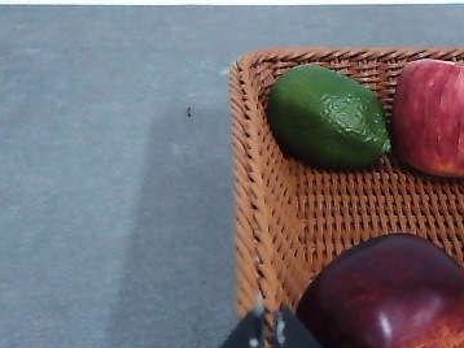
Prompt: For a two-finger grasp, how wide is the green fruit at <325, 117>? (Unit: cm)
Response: approximately 8.0cm

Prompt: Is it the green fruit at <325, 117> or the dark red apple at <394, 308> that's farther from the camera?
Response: the green fruit

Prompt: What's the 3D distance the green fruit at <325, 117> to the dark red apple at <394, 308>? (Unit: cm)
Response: approximately 17.1cm

